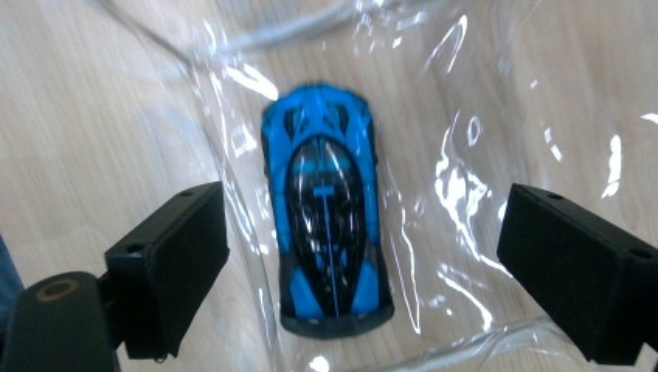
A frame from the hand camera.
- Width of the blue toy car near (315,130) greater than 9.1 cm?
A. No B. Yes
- A.
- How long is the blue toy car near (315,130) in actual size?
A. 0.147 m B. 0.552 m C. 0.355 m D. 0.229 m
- A.
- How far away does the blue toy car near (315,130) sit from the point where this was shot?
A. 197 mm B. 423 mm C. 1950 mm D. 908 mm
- A.
